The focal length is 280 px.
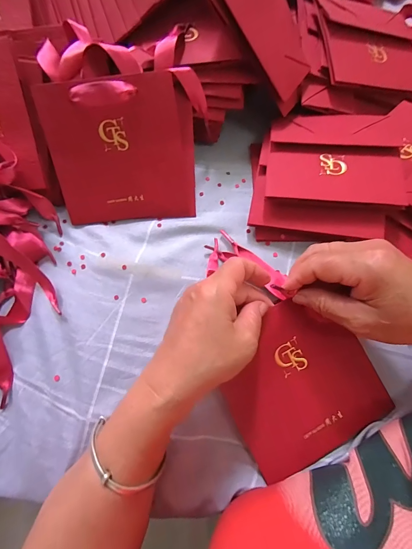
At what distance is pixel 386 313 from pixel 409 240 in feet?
0.498

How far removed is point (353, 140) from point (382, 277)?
198 mm

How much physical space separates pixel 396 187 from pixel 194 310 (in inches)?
9.76

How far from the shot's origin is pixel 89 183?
0.314m

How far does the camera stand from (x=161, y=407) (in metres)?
0.182

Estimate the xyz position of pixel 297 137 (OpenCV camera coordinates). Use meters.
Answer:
(0.106, -0.158, 0.321)

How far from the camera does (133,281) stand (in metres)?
0.304

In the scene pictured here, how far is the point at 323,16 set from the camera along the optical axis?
1.125 ft

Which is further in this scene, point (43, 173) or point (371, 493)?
point (43, 173)

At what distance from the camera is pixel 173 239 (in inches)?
12.59

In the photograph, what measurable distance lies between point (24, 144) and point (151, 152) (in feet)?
0.439

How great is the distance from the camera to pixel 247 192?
344 mm

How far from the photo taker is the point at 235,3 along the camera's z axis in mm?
276

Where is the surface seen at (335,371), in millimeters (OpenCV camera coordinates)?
(122, 92, 262)

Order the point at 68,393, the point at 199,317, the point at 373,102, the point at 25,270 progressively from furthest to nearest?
the point at 373,102 > the point at 25,270 > the point at 68,393 > the point at 199,317

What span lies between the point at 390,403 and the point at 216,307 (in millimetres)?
204

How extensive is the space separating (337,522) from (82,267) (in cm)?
31.3

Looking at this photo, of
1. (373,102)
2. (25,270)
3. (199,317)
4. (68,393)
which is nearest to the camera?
(199,317)

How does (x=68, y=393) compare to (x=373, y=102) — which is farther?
(x=373, y=102)

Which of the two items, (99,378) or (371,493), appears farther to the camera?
(99,378)

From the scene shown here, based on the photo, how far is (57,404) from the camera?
0.877 ft

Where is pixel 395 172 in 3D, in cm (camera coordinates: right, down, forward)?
(19.9, -10.7, 29.2)

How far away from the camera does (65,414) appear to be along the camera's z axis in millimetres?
264
